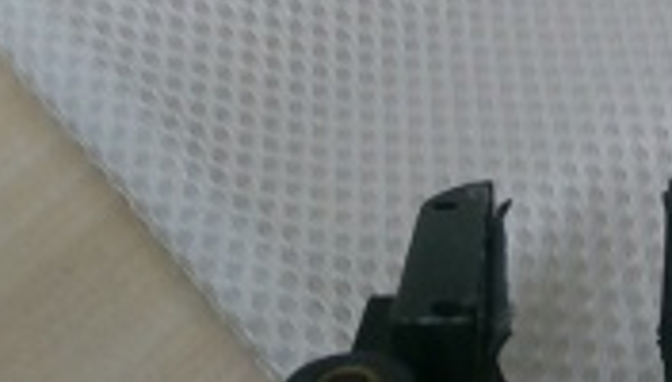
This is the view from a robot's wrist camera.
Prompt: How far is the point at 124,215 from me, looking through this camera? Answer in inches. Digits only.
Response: 6.1

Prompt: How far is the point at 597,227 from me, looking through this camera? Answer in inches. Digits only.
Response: 4.7

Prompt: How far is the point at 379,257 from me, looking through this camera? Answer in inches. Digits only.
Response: 5.0

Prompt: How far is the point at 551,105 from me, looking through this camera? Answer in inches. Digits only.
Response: 5.3

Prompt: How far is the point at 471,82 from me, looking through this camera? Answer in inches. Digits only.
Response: 5.6

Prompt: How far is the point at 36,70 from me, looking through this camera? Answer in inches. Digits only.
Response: 6.6

